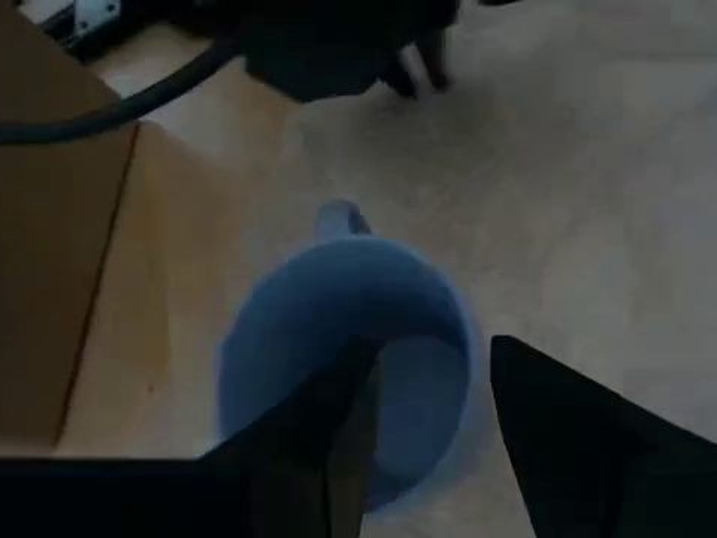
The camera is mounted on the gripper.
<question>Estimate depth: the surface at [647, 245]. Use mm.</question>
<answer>About 214mm from the camera.</answer>
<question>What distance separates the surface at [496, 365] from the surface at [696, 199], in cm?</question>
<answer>I'd say 17.7cm.</answer>
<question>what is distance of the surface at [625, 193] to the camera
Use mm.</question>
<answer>About 227mm from the camera.</answer>
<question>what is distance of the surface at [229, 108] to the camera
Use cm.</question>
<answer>37.6cm from the camera.</answer>
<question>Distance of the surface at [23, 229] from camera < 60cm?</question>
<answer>yes</answer>
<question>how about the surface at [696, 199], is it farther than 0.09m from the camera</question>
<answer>yes</answer>
